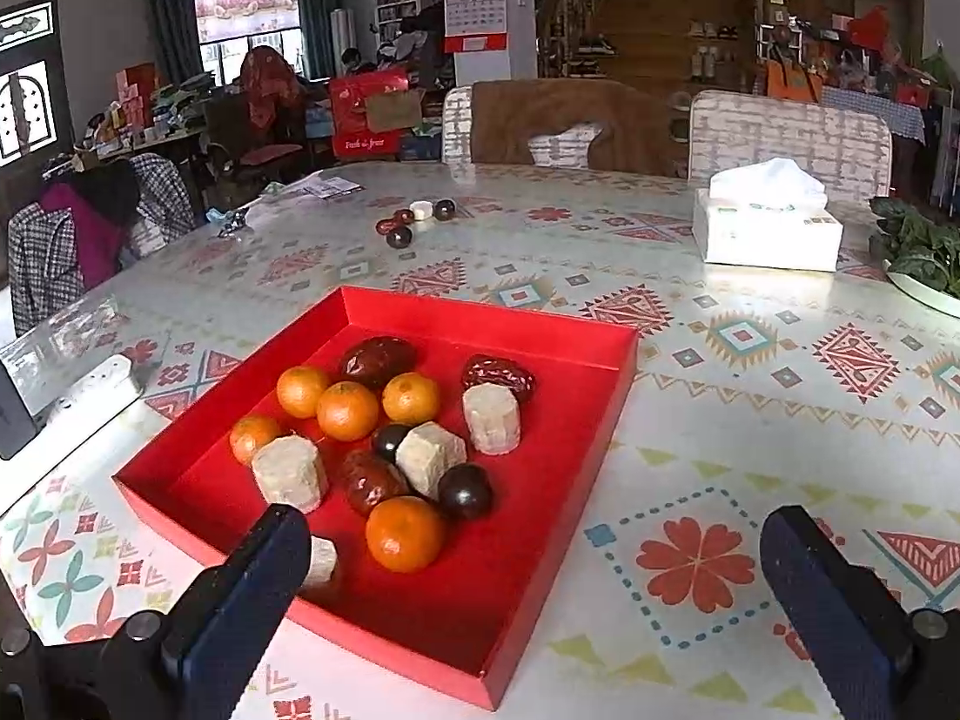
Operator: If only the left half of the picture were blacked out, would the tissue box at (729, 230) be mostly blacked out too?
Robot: No.
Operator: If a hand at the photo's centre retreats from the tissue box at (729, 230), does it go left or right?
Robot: Left.
